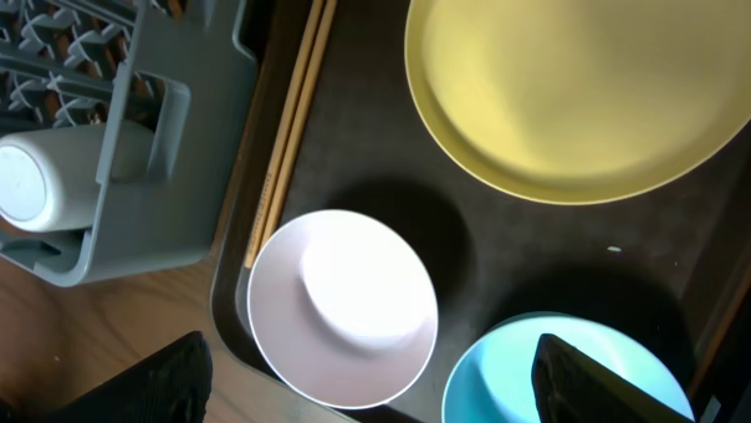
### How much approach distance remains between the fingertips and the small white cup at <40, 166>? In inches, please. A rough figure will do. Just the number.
6

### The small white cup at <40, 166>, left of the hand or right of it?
left

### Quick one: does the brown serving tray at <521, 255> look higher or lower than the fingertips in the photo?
Higher

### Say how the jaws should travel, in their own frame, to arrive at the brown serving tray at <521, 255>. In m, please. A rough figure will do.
0.09 right, 0.05 down, 0.15 forward

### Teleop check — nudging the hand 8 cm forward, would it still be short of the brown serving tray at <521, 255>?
Yes

